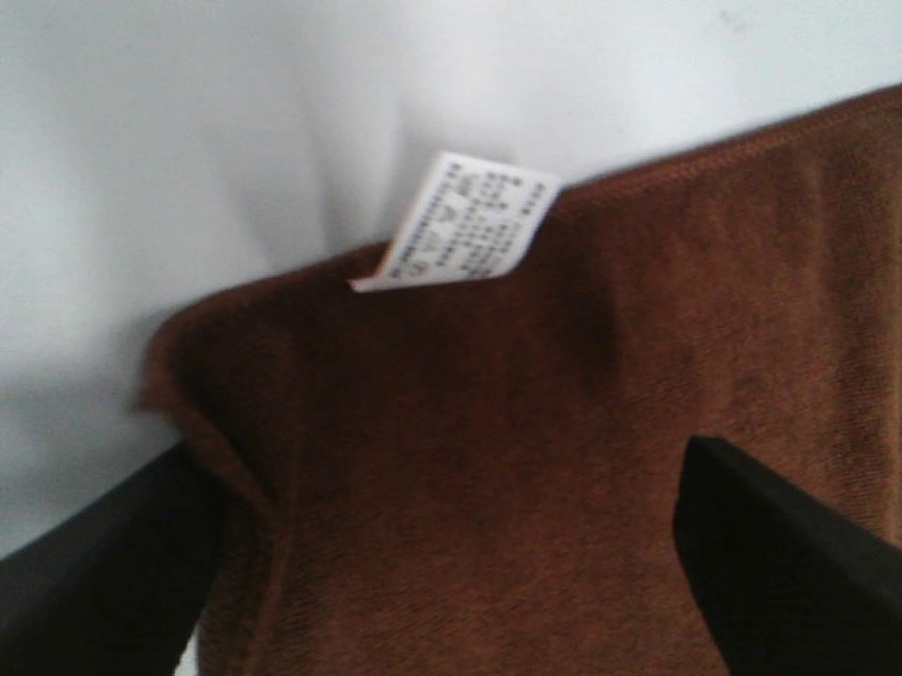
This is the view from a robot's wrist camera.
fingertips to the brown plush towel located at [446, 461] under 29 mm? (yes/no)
yes

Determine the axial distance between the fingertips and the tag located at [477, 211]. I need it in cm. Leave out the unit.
0.6

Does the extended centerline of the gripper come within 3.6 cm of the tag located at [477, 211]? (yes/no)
no

